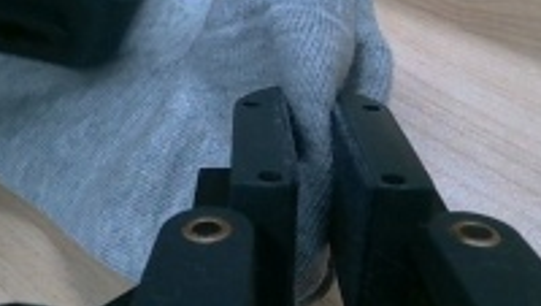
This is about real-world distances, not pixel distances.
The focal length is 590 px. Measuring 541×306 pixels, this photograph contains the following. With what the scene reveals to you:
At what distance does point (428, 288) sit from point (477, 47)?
0.10 metres

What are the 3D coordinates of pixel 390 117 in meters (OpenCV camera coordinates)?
(0.019, -0.006, 0.092)

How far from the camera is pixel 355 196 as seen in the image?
0.08 metres

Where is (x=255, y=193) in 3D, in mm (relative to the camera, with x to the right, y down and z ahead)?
(-2, 5, 75)

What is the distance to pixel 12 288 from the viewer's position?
0.433 ft

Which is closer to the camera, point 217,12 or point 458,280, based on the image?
point 458,280

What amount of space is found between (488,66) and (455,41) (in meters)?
0.01

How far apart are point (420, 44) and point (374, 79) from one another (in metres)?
0.05

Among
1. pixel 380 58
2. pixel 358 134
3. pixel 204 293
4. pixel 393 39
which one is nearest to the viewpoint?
pixel 204 293

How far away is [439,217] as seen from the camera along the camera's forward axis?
0.245 feet

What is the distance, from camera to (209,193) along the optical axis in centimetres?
8.7

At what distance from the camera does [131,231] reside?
0.11 m

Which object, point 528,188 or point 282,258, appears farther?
point 528,188

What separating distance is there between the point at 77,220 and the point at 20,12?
1.63 inches

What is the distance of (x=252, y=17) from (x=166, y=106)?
2.8 centimetres

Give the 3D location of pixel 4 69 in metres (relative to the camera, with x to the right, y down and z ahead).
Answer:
(-0.067, -0.021, 0.144)

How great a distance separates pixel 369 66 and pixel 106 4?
0.05m

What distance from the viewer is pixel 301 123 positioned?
0.314ft

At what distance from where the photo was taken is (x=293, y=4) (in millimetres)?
97

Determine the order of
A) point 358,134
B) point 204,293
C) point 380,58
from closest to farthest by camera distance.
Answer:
point 204,293 < point 358,134 < point 380,58

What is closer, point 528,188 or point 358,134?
point 358,134

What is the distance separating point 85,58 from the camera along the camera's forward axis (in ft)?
0.40

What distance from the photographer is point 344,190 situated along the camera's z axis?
86mm
